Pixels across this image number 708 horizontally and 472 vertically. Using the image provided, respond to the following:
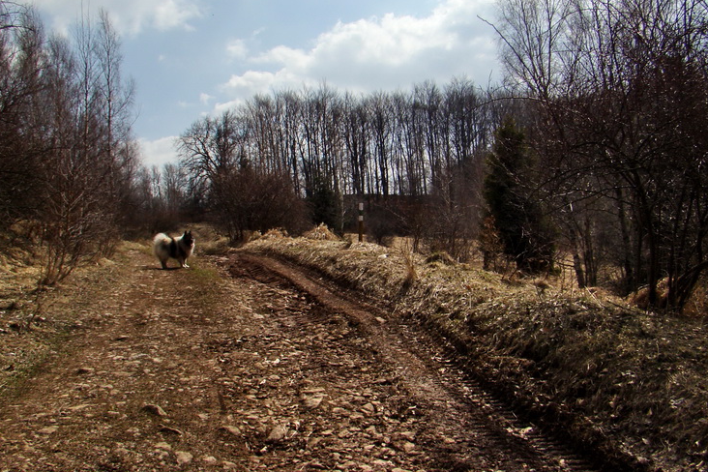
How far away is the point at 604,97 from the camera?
18.7ft

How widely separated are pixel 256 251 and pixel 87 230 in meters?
7.79

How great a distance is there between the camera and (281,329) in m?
6.54

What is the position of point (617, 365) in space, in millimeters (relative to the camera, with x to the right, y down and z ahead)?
(2080, 1019, 3800)

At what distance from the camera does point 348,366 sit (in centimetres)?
502

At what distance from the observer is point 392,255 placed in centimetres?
1055

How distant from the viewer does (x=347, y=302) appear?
7989mm

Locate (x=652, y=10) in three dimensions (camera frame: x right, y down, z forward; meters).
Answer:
(3.68, -2.78, 5.98)

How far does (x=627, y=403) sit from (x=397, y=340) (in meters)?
2.80

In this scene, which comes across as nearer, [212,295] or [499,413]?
[499,413]

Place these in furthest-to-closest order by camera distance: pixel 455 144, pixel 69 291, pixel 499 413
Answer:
1. pixel 455 144
2. pixel 69 291
3. pixel 499 413

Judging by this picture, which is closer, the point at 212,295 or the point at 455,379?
the point at 455,379

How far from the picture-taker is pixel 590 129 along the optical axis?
5605mm

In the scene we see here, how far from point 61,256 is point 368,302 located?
6.16 metres

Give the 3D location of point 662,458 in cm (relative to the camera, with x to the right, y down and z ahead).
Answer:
(185, 134, 288)

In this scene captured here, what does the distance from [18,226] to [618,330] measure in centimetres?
1465

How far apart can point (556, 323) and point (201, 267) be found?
11587mm

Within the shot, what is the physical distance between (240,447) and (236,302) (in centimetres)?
508

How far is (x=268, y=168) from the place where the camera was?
3193cm

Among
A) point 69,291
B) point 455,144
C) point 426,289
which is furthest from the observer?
point 455,144

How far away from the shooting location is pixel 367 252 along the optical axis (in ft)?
36.5

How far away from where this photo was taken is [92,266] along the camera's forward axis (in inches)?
503
